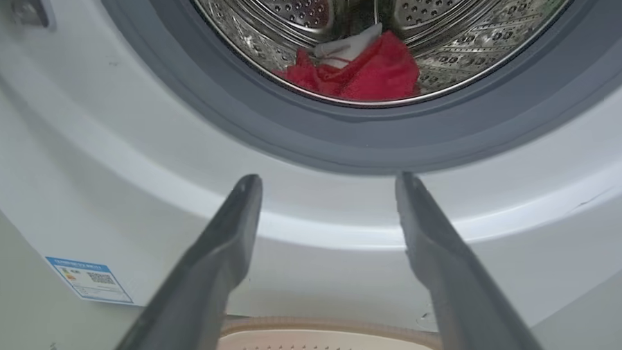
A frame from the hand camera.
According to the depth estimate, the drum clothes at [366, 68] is 417 millimeters from the camera.
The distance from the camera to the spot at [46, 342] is 464 millimeters.
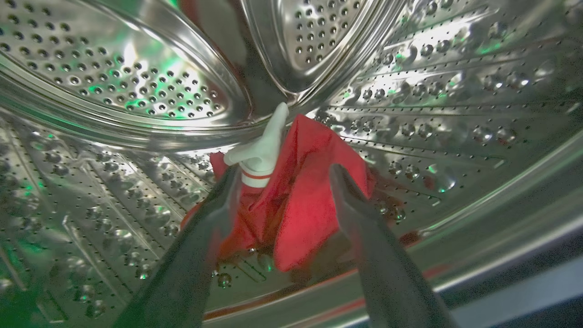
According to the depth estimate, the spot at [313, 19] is 292 millimeters from the camera.
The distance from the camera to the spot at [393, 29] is 296 millimeters.
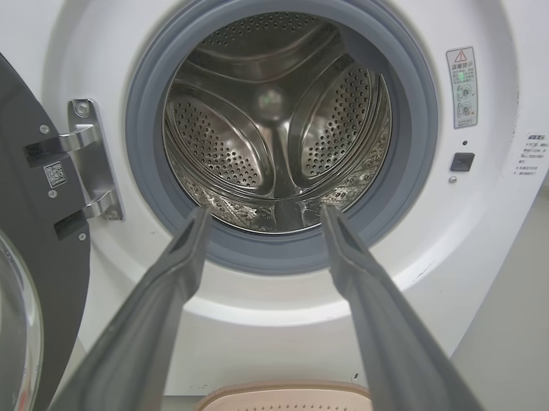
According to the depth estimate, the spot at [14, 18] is 228 millimeters from the camera.
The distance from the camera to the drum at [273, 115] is 666 millimeters.
